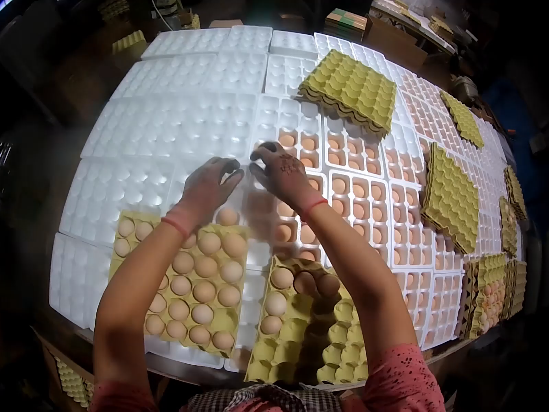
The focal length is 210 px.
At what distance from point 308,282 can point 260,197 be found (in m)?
0.217

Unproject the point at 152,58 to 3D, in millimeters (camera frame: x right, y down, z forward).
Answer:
(-497, -627, 612)

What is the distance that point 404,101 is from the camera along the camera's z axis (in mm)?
672

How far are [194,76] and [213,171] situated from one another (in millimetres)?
494

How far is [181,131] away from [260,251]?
1.266 ft

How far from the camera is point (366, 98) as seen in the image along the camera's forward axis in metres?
0.531

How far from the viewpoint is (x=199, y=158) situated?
498 mm

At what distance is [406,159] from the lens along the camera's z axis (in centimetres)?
58.2

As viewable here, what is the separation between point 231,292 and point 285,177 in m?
0.230

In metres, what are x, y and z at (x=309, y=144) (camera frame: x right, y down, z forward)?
(0.100, -0.171, 0.565)

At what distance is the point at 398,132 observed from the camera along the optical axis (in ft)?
1.983

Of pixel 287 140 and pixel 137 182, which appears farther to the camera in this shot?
pixel 287 140

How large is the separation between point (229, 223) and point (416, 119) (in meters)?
0.811

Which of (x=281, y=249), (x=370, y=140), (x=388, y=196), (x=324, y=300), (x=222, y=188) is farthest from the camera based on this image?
(x=370, y=140)

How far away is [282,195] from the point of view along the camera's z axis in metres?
0.347

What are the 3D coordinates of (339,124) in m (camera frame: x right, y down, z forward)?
(0.194, -0.237, 0.566)

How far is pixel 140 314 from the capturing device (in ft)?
0.727

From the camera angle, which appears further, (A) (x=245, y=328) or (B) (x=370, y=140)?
(B) (x=370, y=140)

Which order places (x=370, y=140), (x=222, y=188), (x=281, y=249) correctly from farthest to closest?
(x=370, y=140)
(x=281, y=249)
(x=222, y=188)

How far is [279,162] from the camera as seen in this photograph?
13.86 inches

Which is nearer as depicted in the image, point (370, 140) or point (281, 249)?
point (281, 249)

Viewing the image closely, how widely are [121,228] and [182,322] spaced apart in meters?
0.241

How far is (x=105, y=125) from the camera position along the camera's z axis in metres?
0.495
